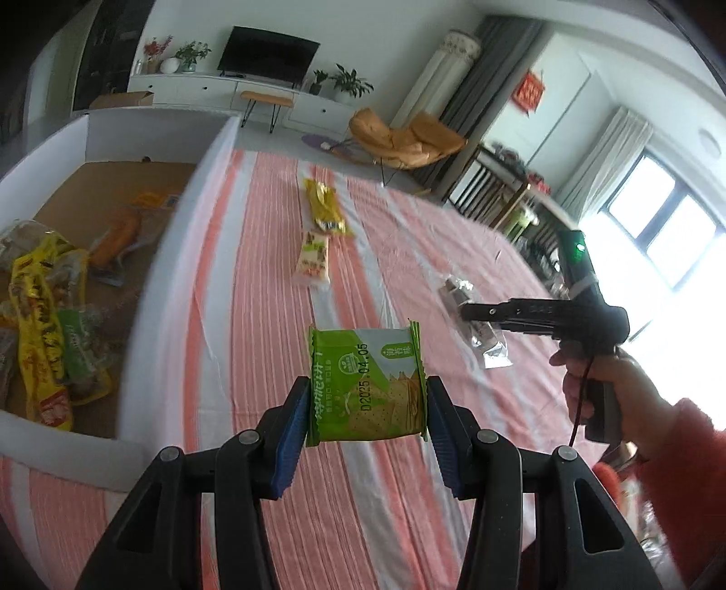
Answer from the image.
Q1. I want the one farther from the camera, the spot at 147,299 or the spot at 294,287.
A1. the spot at 294,287

Q2. Depth of the spot at 217,377 from the viewer, in meters?
A2. 0.194 m

Q3. Which sits closer to the camera, the spot at 470,433 or the spot at 276,294, in this frame?
A3. the spot at 470,433

